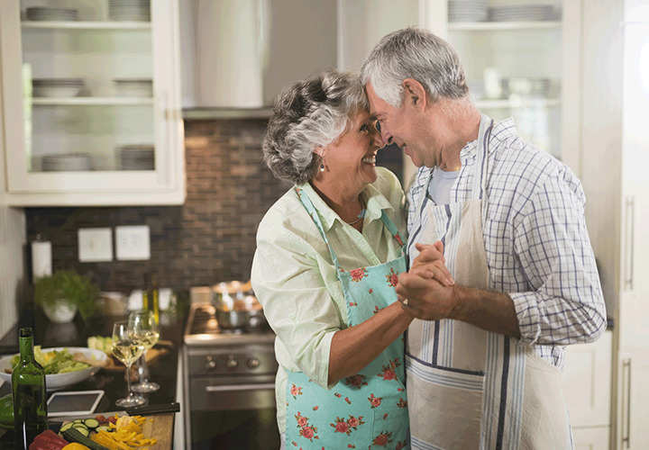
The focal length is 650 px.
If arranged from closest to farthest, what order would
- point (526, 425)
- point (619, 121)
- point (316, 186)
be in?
point (526, 425) → point (316, 186) → point (619, 121)

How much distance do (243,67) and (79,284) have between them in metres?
1.23

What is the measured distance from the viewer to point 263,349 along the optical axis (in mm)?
2742

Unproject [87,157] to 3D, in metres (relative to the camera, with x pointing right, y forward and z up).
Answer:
(-1.03, 2.84, 0.29)

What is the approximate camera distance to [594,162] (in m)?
2.74

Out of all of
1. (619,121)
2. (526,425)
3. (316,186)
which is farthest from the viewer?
(619,121)

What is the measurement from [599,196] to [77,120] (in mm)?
2251

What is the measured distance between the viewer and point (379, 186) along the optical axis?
1.81 m

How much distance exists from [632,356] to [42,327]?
246 centimetres

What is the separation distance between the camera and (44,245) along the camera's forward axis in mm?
3041

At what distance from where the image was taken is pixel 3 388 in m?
2.02

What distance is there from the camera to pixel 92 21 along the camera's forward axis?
9.26ft

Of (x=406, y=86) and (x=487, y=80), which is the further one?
(x=487, y=80)

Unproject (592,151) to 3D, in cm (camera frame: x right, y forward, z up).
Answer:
(113, 275, 31)

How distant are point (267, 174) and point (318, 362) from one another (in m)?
1.97

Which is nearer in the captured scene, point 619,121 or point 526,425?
point 526,425

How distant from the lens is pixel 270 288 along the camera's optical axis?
1.49 meters

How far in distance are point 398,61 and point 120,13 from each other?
5.82 ft

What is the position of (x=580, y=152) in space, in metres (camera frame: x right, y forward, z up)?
(1.11, 2.82, 0.31)

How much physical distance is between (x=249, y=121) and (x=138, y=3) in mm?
762

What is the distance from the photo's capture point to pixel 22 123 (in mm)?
2754

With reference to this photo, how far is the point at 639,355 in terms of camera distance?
2.63 m

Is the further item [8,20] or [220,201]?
[220,201]
